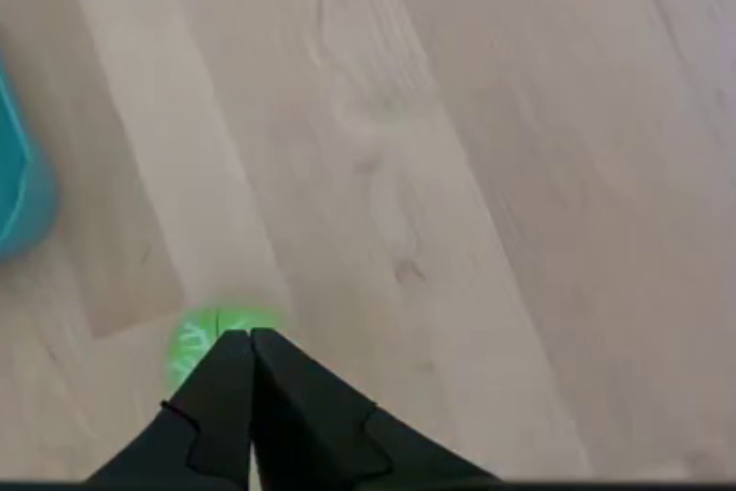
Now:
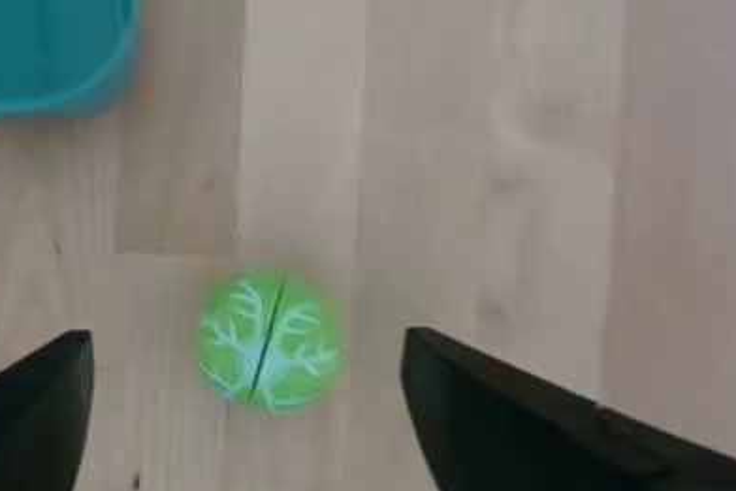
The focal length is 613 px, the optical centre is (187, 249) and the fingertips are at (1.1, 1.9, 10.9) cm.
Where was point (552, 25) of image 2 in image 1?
[353, 33]
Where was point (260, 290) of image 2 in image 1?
[202, 325]
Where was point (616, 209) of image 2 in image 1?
[465, 149]
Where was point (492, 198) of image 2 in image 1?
[364, 180]
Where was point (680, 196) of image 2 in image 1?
[508, 118]
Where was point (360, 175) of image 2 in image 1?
[258, 205]
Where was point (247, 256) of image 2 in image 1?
[195, 301]
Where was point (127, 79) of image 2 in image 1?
[49, 205]
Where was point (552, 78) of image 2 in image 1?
[370, 71]
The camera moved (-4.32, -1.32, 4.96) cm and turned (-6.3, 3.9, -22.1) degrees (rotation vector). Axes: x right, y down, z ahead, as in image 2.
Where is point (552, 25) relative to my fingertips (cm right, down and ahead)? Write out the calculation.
Match in image 1: (353, 33)
Lens distortion: small
Without the rotation = (353, 33) rotated by (6.3, -3.9, 22.1) degrees = (398, 34)
Parallax in x = 398 − 552 = -154 px
Pixels from centre = 398 − 187 = 211 px
Depth = (focal length × move right − pixels from centre × move ahead) / parallax = (613 × (-4.32) − 211 × 4.96) / (-154) = (-2648.16 − 1046.56) / (-154) = -3694.72 / (-154) = 24.0 cm
Right of the camera ≈ 14.5 cm
Down from the camera ≈ -8.9 cm
Offset = (right, down, depth) − fingertips = (14.5, -8.9, 24.0) − (1.1, 1.9, 10.9) = (13.4, -10.8, 13.1) cm
If I closed now, would that point be between the fingertips? no
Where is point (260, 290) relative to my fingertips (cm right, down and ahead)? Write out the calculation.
Match in image 1: (202, 325)
Lens distortion: small
Without the rotation = (202, 325) rotated by (6.3, -3.9, 22.1) degrees = (145, 251)
Parallax in x = 145 − 260 = -115 px
Pixels from centre = 145 − 187 = -42 px
Depth = (focal length × move right − pixels from centre × move ahead) / parallax = (613 × (-4.32) − (-42) × 4.96) / (-115) = (-2648.16 − (-208.32)) / (-115) = -2439.84 / (-115) = 21.2 cm
Right of the camera = (x − centre x) × depth / focal length = (260 − 187) × 21.2 / 613 = 2.5 cm
Down from the camera = (y − centre y) × depth / focal length = (290 − 249) × 21.2 / 613 = 1.4 cm
Offset = (right, down, depth) − fingertips = (2.5, 1.4, 21.2) − (1.1, 1.9, 10.9) = (1.4, -0.5, 10.3) cm
If I closed now, would that point be between the fingertips? no
